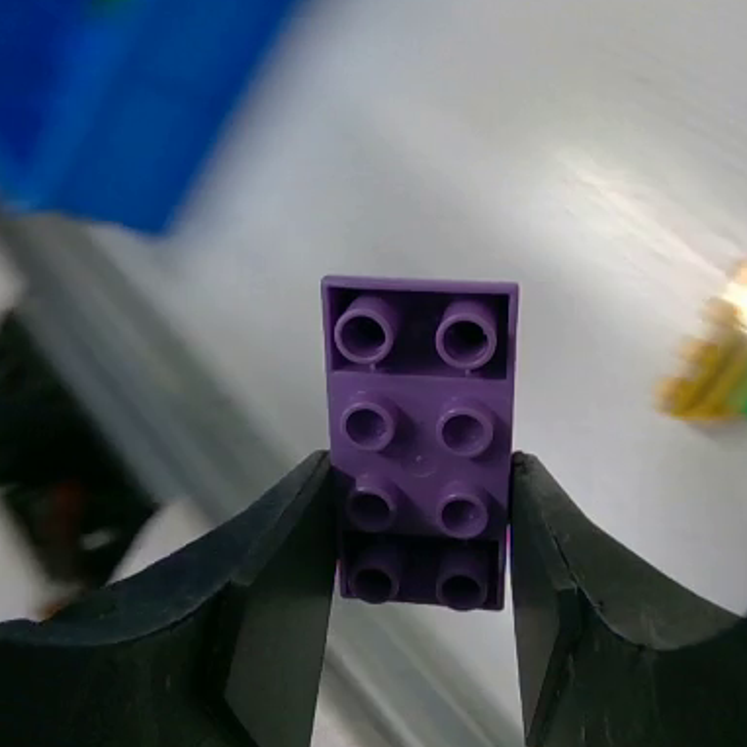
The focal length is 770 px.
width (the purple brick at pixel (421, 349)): 3 centimetres
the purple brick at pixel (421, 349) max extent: 6 centimetres
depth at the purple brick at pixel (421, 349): 13 centimetres
